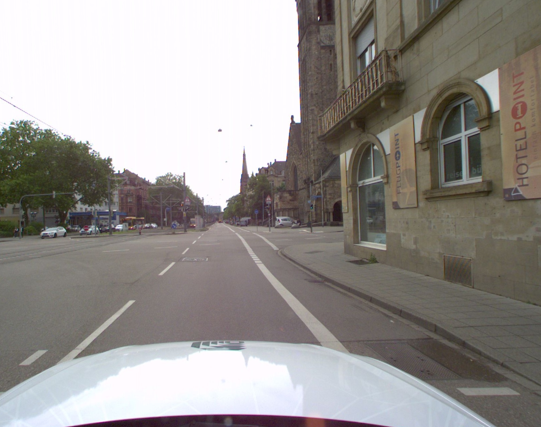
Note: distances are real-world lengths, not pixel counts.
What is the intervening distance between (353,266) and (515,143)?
5.15 m

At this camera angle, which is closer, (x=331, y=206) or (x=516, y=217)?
(x=516, y=217)

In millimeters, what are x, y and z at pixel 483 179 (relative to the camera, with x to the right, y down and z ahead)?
(3714, -586, 6639)

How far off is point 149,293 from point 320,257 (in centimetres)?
735

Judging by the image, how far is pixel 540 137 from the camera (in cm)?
556

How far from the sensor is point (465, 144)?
7406 mm

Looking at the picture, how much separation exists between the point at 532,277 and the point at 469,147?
9.09 feet

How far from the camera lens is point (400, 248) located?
9406 mm

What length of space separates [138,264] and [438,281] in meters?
9.16

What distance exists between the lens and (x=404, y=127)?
354 inches

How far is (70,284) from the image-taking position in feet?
24.3

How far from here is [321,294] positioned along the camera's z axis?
7068mm

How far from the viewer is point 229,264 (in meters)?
11.8

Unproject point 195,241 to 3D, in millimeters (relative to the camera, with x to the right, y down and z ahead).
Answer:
(-5485, 2000, 22452)

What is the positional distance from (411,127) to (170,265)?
831 cm

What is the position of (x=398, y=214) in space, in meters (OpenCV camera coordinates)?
(3.28, 0.03, 9.41)

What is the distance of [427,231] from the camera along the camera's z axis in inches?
324

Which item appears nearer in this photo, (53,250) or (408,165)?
(408,165)

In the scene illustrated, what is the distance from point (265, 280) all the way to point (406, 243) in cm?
373

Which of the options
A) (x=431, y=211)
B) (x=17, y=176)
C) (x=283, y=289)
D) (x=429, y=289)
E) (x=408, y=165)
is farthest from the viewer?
(x=17, y=176)

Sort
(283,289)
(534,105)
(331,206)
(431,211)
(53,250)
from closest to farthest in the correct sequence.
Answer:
(534,105) < (283,289) < (431,211) < (53,250) < (331,206)

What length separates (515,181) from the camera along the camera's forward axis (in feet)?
19.7

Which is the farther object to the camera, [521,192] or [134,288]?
[134,288]
